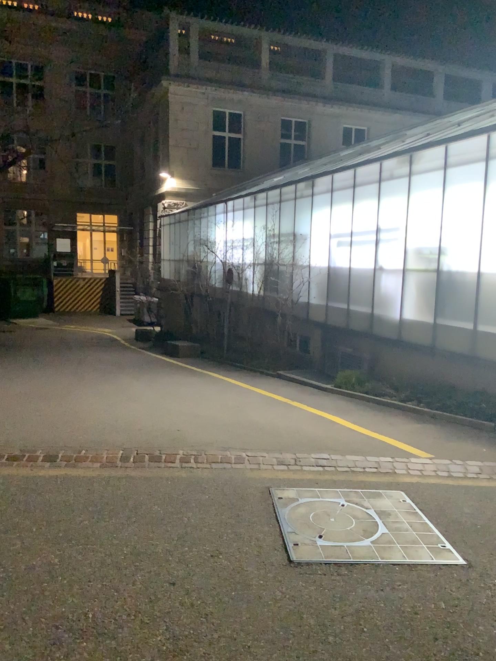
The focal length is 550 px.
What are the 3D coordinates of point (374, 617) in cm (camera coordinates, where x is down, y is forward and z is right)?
(148, 276, 64)

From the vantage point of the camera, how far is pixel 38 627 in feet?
8.36

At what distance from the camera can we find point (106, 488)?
13.7ft

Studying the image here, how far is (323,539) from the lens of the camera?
3496 millimetres

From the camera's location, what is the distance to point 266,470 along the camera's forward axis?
467cm

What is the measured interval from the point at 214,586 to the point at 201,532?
0.62 m

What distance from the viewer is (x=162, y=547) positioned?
3.33 m

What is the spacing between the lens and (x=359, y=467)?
4738mm

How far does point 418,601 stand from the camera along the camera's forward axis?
2906mm

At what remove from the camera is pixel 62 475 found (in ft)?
14.3

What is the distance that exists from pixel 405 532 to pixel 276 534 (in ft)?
2.86

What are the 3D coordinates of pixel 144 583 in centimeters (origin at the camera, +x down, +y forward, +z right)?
(140, 294, -55)

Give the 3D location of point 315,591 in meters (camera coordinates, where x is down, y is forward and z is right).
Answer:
(1.44, 2.94, 0.37)

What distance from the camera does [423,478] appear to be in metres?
4.59
